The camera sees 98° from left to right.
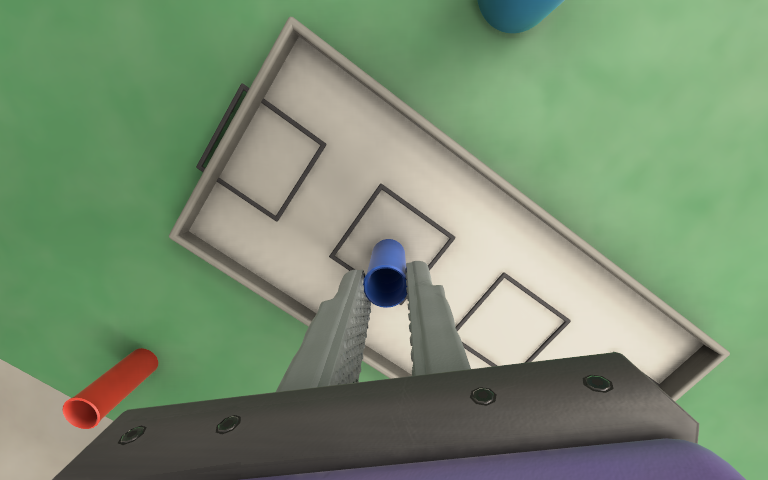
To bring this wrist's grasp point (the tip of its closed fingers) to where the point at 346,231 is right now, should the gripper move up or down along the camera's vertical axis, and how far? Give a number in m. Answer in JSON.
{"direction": "up", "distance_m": 0.031}

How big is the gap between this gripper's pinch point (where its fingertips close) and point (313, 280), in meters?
0.068

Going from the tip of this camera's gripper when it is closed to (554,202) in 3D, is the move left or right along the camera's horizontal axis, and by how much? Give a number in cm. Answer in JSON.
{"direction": "right", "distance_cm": 10.9}

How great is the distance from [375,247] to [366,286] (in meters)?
0.047

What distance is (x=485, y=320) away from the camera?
232mm

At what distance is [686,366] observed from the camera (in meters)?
0.231

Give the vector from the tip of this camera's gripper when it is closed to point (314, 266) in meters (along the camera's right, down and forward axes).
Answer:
(-0.049, -0.007, 0.042)

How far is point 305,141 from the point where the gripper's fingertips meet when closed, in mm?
102

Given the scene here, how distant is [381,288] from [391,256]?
0.020 meters

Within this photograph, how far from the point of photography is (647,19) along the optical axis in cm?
18.9

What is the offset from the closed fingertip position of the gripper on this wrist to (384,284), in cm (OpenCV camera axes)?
(-0.2, 0.1, 1.3)

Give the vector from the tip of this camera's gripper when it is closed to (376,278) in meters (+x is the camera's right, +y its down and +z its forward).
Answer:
(-0.007, -0.002, 0.015)

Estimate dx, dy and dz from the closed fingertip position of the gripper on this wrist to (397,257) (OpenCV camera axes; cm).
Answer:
(0.5, -1.6, 0.3)

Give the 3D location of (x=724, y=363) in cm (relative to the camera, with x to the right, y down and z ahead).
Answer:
(24.8, 9.0, 24.4)

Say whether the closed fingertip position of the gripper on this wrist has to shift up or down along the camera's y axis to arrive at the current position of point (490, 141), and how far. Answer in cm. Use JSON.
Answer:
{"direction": "up", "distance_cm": 8.7}

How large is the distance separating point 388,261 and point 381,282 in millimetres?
27

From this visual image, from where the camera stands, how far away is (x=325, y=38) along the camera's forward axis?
197 millimetres

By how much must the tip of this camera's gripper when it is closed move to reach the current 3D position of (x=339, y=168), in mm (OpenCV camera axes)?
(-30, -70, 25)

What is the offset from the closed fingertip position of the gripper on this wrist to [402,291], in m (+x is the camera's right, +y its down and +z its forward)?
(0.007, 0.001, -0.010)

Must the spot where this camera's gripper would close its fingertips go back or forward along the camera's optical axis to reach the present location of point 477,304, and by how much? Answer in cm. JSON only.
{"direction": "forward", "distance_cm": 4.3}
